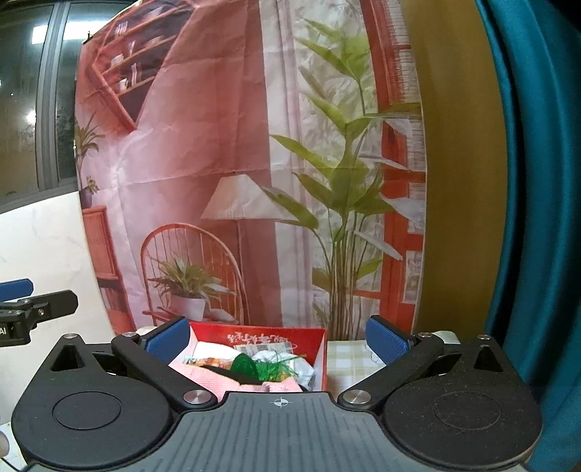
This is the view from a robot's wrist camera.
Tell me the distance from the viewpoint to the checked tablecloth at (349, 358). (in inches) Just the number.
25.1
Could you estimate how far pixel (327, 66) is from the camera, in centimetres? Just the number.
57.1
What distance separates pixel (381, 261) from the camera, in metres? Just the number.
0.691
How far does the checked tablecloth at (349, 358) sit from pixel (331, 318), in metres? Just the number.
0.163
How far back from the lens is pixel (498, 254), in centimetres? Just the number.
58.0
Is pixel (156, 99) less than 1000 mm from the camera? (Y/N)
Y
